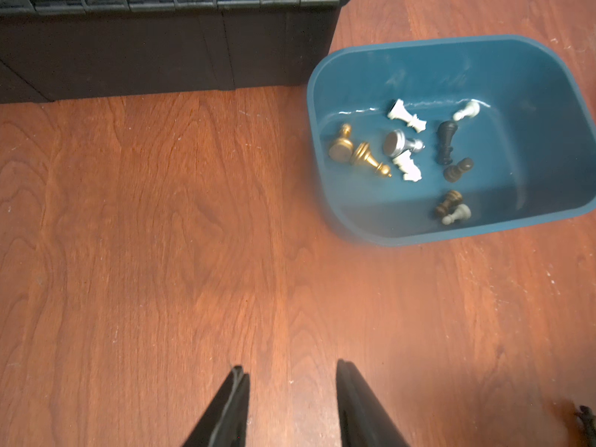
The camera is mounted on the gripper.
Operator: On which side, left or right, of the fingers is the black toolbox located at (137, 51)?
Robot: For the black toolbox located at (137, 51), it's left.
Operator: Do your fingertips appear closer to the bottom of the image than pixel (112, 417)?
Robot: No.
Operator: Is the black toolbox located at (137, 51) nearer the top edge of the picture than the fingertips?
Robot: Yes.
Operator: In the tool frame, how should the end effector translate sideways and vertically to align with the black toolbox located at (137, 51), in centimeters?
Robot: Move the gripper 13.3 centimeters to the left and 11.6 centimeters up.
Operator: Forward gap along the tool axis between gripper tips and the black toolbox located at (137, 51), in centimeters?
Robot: 18.7 centimeters in the pointing direction.
